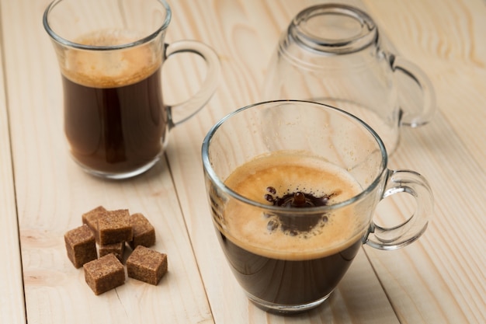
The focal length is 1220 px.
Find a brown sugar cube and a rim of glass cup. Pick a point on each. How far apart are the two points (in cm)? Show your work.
Brown sugar cube: at (104, 273), depth ≈ 59.6 cm
Rim of glass cup: at (279, 208), depth ≈ 52.9 cm
Offset in the image plane ≈ 9.1 cm
Depth offset = 59.6 − 52.9 = 6.7 cm
Total distance = √(offset in the image plane² + depth offset²) = √(9.1² + 6.7²) = 11.3 cm
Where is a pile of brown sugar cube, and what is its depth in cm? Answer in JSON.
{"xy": [114, 249], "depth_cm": 61.7}
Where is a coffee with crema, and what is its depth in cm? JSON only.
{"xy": [290, 229], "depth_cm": 54.2}
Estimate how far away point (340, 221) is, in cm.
54.7
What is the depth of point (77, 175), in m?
0.676
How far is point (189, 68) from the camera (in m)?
0.764
